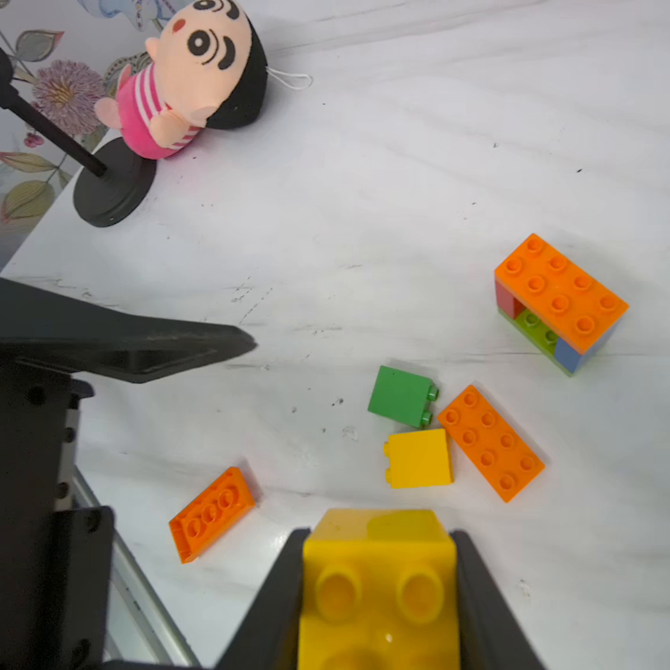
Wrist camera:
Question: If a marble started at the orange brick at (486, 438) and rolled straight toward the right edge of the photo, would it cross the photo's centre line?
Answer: No

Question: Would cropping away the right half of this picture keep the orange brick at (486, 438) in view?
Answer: No

